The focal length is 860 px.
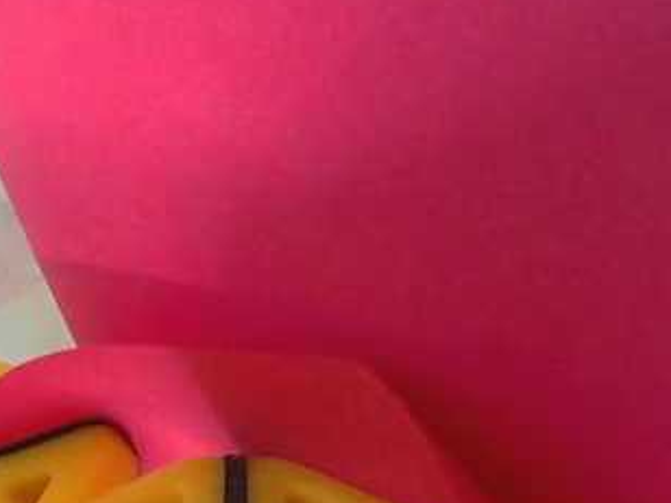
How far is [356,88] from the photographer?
0.188 ft

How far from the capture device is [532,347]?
0.189 feet

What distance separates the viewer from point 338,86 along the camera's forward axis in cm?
5.8

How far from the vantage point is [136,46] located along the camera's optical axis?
71 millimetres

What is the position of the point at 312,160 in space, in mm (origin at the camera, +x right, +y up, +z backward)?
(-2, 7, -63)

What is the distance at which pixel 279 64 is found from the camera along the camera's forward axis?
61 mm

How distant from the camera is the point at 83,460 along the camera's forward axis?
104mm

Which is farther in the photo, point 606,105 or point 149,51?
point 149,51

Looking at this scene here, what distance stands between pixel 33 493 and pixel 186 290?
3.9 centimetres

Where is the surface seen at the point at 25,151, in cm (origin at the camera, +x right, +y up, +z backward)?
(-3.6, 1.2, -9.6)

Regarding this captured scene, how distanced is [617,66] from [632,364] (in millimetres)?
18

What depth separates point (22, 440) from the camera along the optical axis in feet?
0.344

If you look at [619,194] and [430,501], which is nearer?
[619,194]

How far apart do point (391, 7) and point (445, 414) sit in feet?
0.102

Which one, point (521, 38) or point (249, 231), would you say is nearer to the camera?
point (521, 38)

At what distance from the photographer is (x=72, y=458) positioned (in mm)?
104

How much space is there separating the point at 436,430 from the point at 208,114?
31 mm

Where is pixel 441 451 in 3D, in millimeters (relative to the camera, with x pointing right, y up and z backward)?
(8, -15, -69)

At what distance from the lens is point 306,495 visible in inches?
3.25

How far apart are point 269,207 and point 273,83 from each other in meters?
0.011
